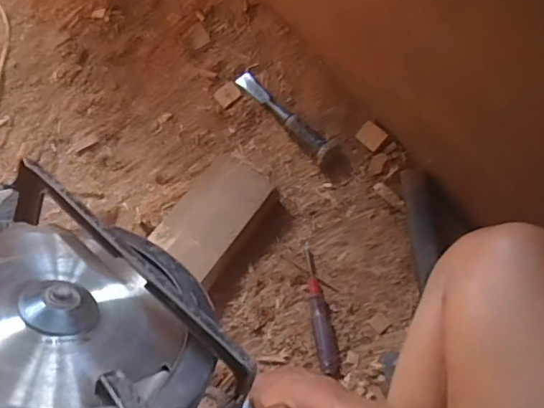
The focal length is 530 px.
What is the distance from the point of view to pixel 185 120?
3.073 ft

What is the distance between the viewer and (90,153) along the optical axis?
892mm

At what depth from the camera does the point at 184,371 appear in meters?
0.294

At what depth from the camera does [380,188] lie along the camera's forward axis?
0.860 meters

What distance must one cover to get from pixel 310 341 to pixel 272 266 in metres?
0.125

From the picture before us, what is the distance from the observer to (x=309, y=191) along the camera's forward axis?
87.8cm

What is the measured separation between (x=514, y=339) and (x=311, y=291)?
36.6cm

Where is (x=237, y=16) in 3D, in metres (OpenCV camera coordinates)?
(-0.067, -0.357, 0.986)

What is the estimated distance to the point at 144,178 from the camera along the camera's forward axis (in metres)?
0.886

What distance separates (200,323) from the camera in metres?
0.303

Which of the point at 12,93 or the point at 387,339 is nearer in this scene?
the point at 387,339

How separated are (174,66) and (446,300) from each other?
681 mm

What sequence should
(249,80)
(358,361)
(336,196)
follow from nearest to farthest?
1. (358,361)
2. (336,196)
3. (249,80)

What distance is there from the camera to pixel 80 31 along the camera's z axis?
1.015m

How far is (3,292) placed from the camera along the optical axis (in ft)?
0.985

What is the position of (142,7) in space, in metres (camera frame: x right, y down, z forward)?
(-0.263, -0.399, 1.043)

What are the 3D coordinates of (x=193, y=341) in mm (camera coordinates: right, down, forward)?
(-46, 79, 314)

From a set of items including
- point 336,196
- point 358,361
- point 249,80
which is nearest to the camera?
point 358,361

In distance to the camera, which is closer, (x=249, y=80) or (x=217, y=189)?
(x=217, y=189)

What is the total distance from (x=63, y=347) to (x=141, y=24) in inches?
34.39

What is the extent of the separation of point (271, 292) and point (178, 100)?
0.392 m

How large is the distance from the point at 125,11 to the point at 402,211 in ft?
2.182

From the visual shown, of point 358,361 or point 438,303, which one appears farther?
point 358,361
